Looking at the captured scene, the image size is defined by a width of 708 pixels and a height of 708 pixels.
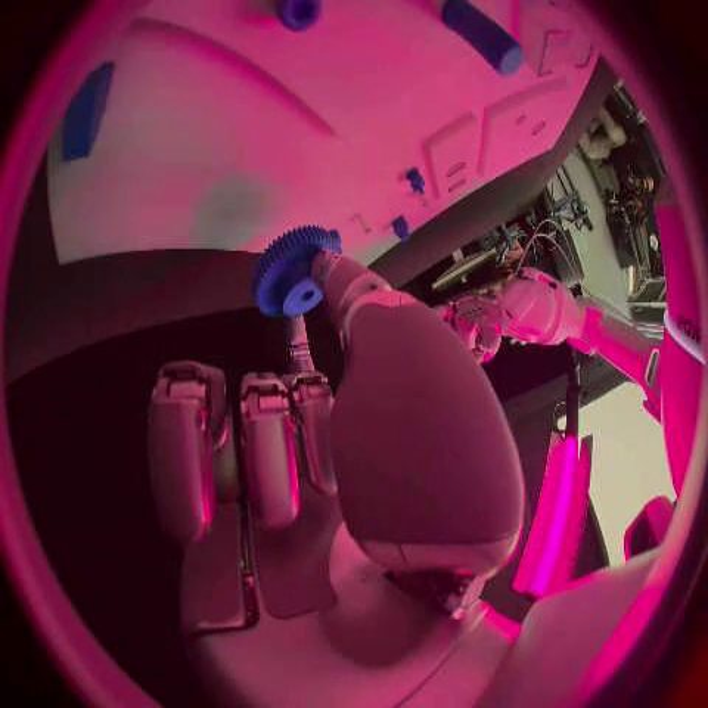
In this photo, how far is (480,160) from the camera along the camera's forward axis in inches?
6.20

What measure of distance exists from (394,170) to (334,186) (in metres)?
0.060

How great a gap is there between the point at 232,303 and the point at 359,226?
18.8 cm

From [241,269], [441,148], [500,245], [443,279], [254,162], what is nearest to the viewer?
[254,162]

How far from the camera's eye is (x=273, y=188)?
0.117m

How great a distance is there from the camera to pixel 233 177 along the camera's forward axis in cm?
9.2

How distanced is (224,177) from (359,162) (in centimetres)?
9.9

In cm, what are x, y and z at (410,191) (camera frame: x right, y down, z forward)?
(7.1, -14.9, 19.3)

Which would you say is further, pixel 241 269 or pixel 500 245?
pixel 500 245

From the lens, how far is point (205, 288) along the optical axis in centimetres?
17.9

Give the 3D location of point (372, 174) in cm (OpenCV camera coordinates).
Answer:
(2.1, -12.7, 14.8)

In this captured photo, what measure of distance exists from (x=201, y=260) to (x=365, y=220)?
17.8 cm

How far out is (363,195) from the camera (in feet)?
0.559

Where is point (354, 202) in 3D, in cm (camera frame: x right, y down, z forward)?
(0.6, -12.0, 17.7)

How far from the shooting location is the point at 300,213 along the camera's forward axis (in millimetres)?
156

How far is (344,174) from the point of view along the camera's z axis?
13.6cm

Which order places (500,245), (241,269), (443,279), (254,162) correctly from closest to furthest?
(254,162), (241,269), (500,245), (443,279)

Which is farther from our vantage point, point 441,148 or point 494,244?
point 494,244

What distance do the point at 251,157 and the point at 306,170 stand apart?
0.137ft

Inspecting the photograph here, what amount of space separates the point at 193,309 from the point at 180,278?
0.223 feet

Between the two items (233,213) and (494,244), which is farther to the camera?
(494,244)

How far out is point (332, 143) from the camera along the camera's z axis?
0.342 ft

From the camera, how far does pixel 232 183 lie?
0.311ft
